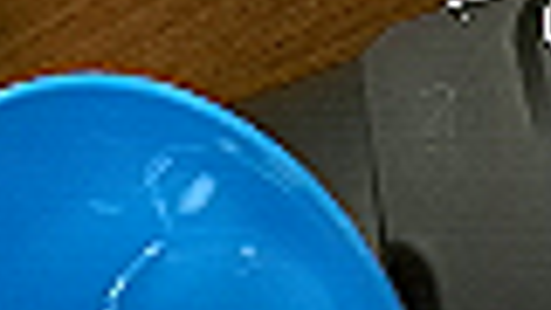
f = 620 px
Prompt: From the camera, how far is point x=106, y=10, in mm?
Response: 1061

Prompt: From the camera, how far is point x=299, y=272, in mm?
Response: 159

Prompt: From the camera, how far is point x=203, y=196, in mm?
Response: 168

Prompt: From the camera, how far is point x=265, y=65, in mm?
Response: 880

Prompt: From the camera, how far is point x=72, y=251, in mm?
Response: 182

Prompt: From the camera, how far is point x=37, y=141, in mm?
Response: 157

